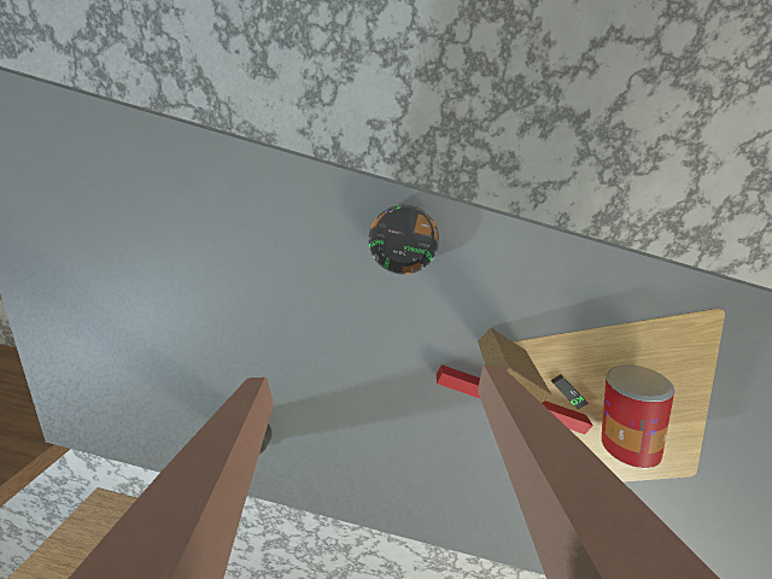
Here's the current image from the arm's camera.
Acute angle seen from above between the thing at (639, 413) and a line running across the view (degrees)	78°
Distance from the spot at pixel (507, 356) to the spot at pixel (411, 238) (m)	0.179 m
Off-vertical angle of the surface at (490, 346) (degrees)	0°
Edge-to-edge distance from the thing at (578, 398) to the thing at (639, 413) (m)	0.017 m
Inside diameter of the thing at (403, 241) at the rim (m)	0.077 m
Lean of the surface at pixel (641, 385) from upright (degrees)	0°
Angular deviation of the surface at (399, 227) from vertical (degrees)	90°
